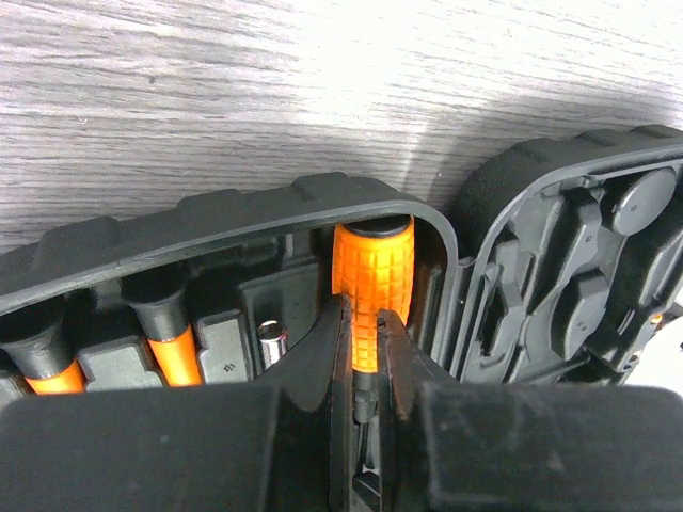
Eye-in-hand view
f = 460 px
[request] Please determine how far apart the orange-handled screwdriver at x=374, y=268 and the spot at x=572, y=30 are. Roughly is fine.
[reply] Roughly 11 cm
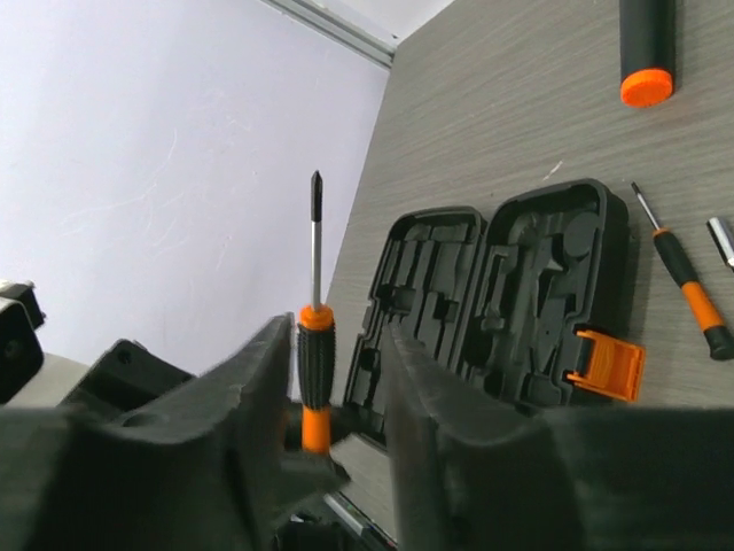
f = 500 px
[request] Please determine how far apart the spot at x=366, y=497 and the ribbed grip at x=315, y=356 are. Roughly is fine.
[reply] Roughly 45 cm
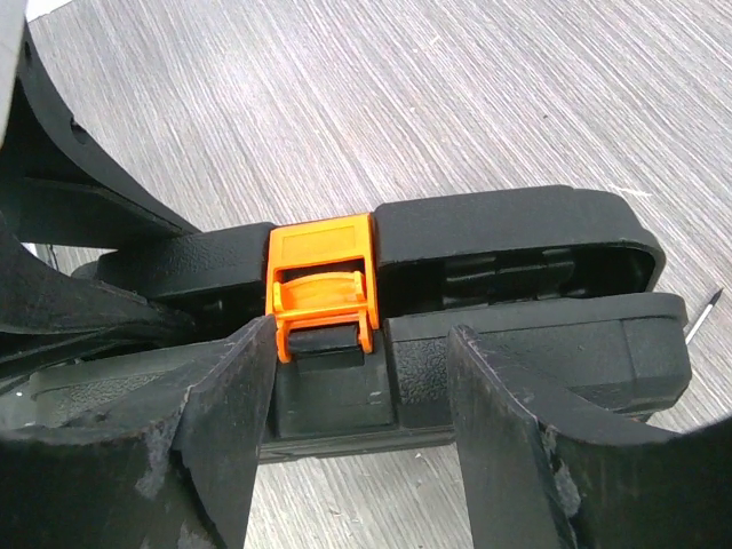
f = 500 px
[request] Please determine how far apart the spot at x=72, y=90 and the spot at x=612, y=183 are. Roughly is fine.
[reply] Roughly 44 cm
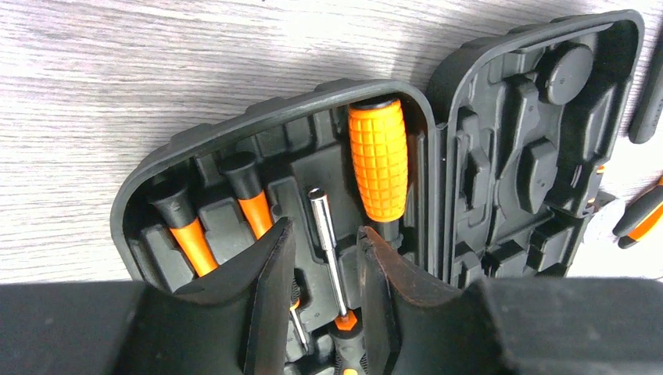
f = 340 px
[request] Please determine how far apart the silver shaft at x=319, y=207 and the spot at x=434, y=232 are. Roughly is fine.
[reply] Roughly 8 cm
